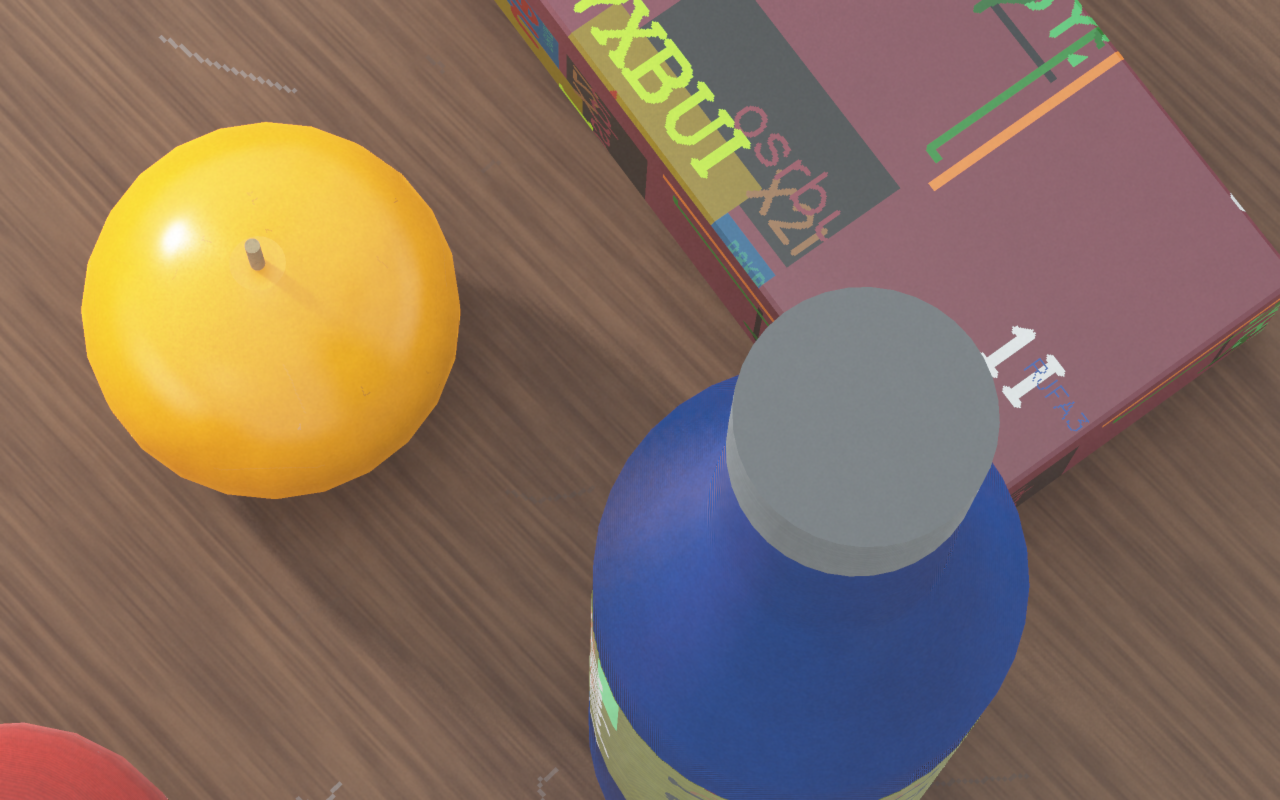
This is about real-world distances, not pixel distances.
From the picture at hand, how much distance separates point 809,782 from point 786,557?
7.2cm

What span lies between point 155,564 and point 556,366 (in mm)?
79

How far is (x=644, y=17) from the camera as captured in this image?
24.27 inches

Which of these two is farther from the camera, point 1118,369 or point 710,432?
point 1118,369

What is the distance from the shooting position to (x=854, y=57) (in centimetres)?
61.5

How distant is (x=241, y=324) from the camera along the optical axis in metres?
0.578

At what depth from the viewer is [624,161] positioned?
639 mm

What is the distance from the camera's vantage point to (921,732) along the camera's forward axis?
0.475 meters

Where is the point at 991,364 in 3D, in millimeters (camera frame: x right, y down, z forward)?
(60, -6, 603)

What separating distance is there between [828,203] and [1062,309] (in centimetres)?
4.4

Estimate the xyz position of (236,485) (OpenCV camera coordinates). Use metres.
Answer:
(-0.068, 0.014, 0.596)

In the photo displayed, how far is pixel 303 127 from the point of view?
0.602m

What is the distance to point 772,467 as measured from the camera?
0.396 m

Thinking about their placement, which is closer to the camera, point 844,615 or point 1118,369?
point 844,615

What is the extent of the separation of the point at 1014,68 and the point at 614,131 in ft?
0.235

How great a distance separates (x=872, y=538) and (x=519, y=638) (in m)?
0.237

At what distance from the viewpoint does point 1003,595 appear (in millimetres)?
475

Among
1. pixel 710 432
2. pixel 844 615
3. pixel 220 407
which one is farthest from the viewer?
pixel 220 407

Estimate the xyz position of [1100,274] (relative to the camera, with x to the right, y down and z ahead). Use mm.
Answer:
(79, -21, 607)

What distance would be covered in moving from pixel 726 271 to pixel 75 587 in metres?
0.127

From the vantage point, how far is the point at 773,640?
449 millimetres

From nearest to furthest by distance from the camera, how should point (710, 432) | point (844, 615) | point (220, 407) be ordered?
point (844, 615)
point (710, 432)
point (220, 407)

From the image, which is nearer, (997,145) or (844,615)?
(844,615)
